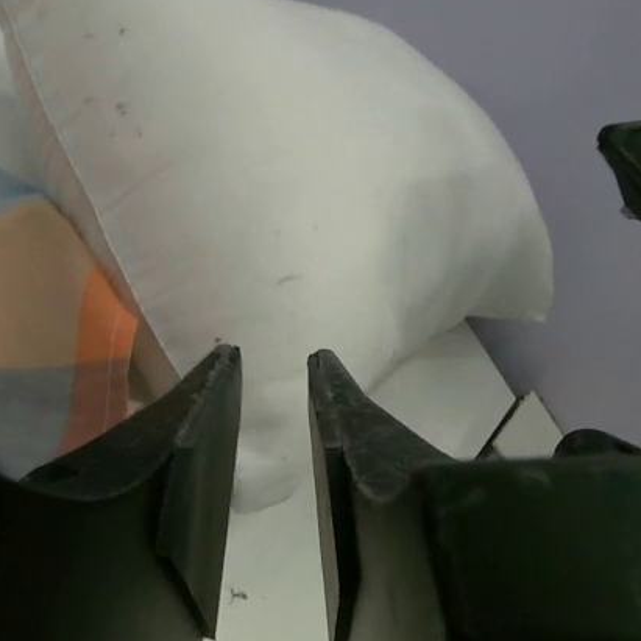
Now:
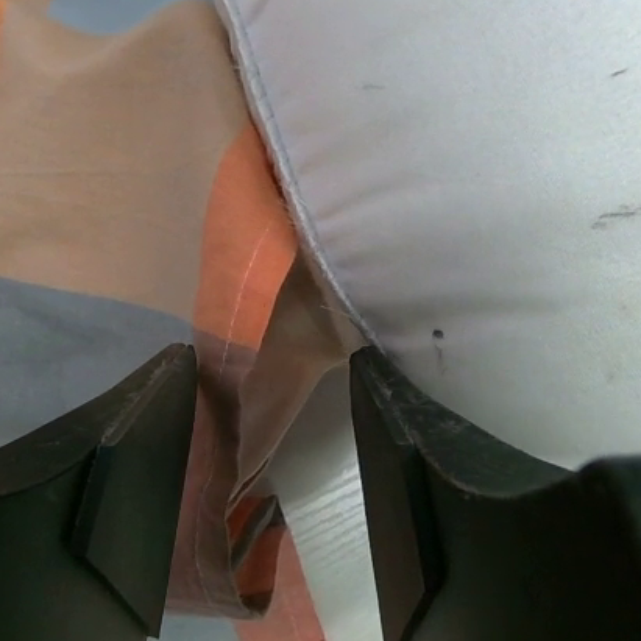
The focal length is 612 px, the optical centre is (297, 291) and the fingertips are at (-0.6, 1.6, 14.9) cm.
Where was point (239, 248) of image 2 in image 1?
[107, 315]
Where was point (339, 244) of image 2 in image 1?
[160, 310]
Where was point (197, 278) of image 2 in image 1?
[77, 337]
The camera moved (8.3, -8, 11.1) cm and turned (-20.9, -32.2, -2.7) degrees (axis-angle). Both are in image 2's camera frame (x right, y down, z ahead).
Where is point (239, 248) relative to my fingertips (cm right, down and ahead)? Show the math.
In image 1: (107, 315)
Lens distortion: small
Without the rotation = (107, 315) rotated by (20.9, 32.2, 2.7) degrees = (469, 78)
Parallax in x = 469 − 239 = 230 px
Pixels from centre = 469 − 297 = 172 px
Depth = (focal length × move right − pixels from centre × move ahead) / parallax = (612 × 8.3 − 172 × 11.1) / 230 = (5079.6 − 1909.2) / 230 = 3170.4 / 230 = 13.8 cm
Right of the camera = (x − centre x) × depth / focal length = (239 − 297) × 13.8 / 612 = -1.3 cm
Down from the camera = (y − centre y) × depth / focal length = (248 − 291) × 13.8 / 612 = -1.0 cm
Offset = (right, down, depth) − fingertips = (-1.3, -1.0, 13.8) − (-0.6, 1.6, 14.9) = (-0.7, -2.6, -1.1) cm
Between the fingers? no
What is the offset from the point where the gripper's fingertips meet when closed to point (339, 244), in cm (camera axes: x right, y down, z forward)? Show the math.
In image 1: (160, 310)
Lens distortion: small
Without the rotation = (160, 310) rotated by (20.9, 32.2, 2.7) degrees = (527, 70)
Parallax in x = 527 − 339 = 188 px
Pixels from centre = 527 − 297 = 230 px
Depth = (focal length × move right − pixels from centre × move ahead) / parallax = (612 × 8.3 − 230 × 11.1) / 188 = (5079.6 − 2553) / 188 = 2526.6 / 188 = 13.4 cm
Right of the camera = (x − centre x) × depth / focal length = (339 − 297) × 13.4 / 612 = 0.9 cm
Down from the camera = (y − centre y) × depth / focal length = (244 − 291) × 13.4 / 612 = -1.0 cm
Offset = (right, down, depth) − fingertips = (0.9, -1.0, 13.4) − (-0.6, 1.6, 14.9) = (1.5, -2.6, -1.5) cm
Between the fingers? no
